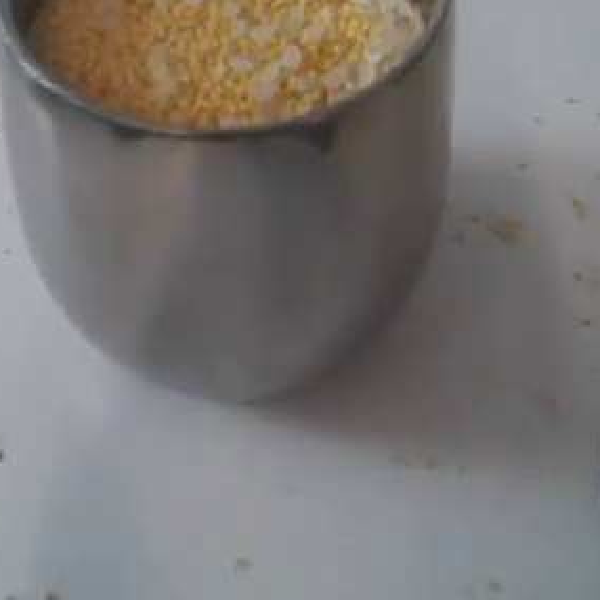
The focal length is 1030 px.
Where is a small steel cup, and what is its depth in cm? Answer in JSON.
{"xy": [229, 261], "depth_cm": 14.4}
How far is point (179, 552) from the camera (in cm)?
17.0
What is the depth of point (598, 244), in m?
0.208
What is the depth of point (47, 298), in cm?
20.4
